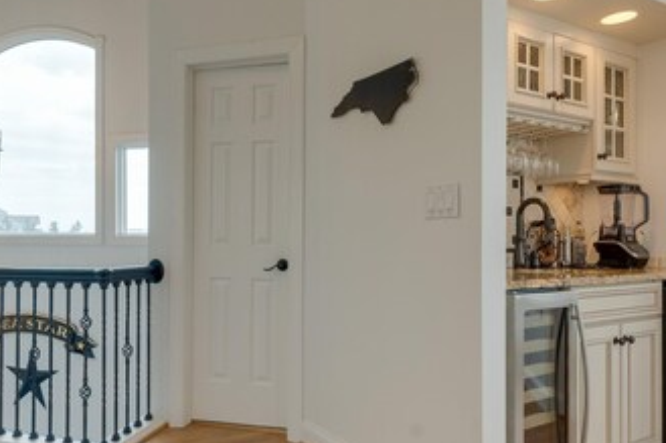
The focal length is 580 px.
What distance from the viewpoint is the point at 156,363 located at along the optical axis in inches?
130

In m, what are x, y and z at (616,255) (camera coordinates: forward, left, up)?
(3.26, -1.49, -0.20)

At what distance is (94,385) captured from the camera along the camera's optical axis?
520 centimetres

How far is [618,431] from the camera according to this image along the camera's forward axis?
2636 millimetres

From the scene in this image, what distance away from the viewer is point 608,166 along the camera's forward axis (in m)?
3.30

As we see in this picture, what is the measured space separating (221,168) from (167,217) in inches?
16.9

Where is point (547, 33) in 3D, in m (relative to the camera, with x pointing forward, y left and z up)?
(3.02, -1.02, 0.89)

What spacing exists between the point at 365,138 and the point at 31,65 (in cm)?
438

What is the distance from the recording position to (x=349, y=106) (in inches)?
109

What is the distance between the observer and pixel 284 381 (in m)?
3.28

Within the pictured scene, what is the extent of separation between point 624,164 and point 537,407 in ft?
5.53

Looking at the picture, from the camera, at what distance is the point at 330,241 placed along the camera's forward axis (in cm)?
293

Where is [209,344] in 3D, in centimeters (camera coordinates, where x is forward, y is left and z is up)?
(336, 74, -74)

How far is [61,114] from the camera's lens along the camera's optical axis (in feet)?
18.1

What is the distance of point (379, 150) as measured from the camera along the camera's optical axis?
2.58 meters

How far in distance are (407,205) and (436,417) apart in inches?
32.6

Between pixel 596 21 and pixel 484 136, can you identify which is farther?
pixel 596 21

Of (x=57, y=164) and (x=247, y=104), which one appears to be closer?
(x=247, y=104)

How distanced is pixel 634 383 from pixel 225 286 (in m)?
2.12

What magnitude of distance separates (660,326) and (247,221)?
2.15 m

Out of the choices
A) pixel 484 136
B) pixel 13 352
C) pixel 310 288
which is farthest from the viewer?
pixel 13 352

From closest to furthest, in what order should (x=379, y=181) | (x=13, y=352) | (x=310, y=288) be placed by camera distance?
1. (x=379, y=181)
2. (x=310, y=288)
3. (x=13, y=352)
